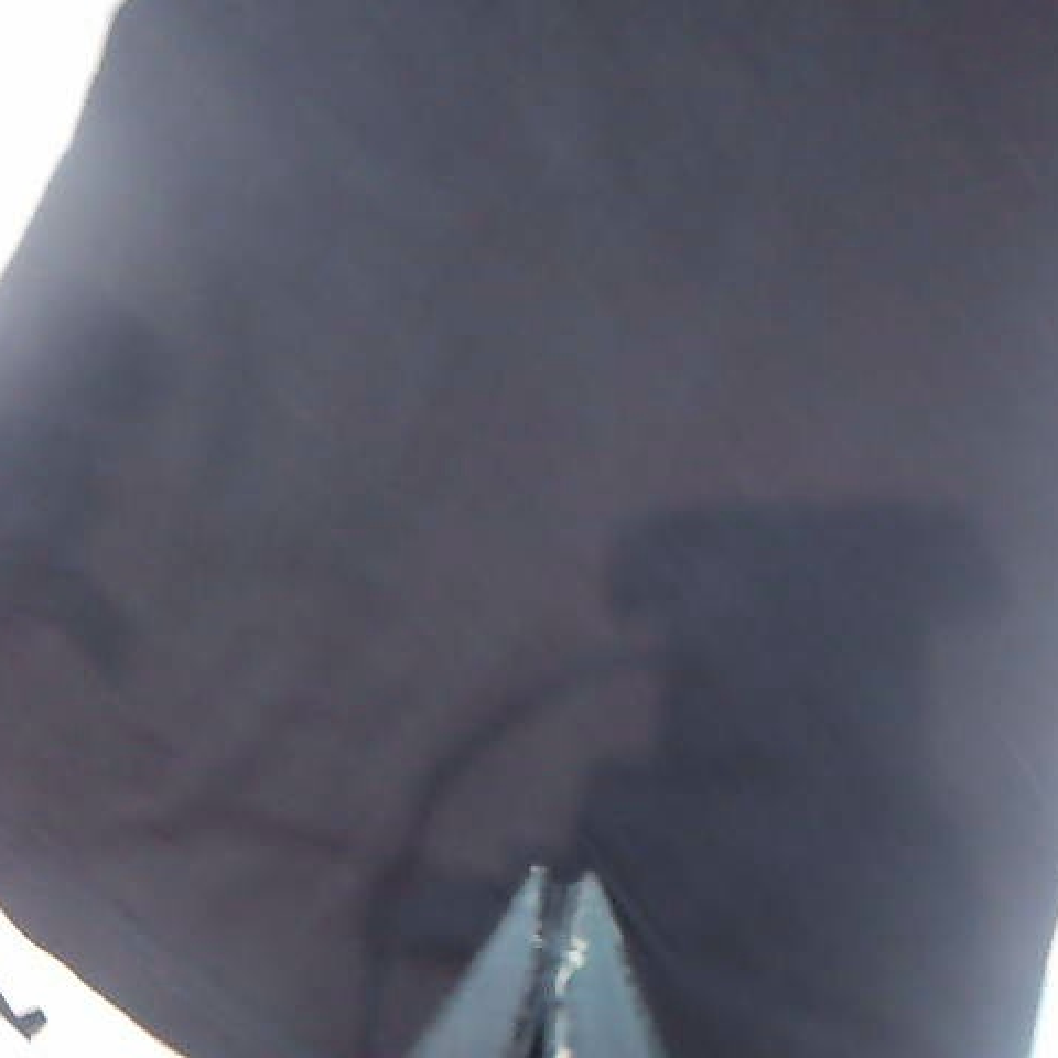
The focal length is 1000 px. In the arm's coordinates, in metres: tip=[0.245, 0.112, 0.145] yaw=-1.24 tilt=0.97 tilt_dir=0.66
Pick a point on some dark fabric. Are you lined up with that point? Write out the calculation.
Dark fabric: at (567, 435)
Spot straight below the gripper: (882, 908)
Error right in the image ≈ -0.078 m
Error up in the image ≈ 0.115 m
Image right, in the arm's axes = (cos(yaw), sin(yaw)) = (cos(-1.24), sin(-1.24)) = (0.325, -0.946)
Image up, in the arm's axes = (-sin(yaw), cos(yaw)) = (0.946, 0.325)
Move = error right × image right + error up × image up = -0.078 × (0.325, -0.946) + 0.115 × (0.946, 0.325) = (0.083, 0.111) m
Target = tip + move = (0.245, 0.112) + (0.083, 0.111) = (0.328, 0.223) m
Distance to move = √(0.083² + 0.111²) = 0.139 m
Lined up (within 0.02 m)? 0.139 ≥ 0.02, so no
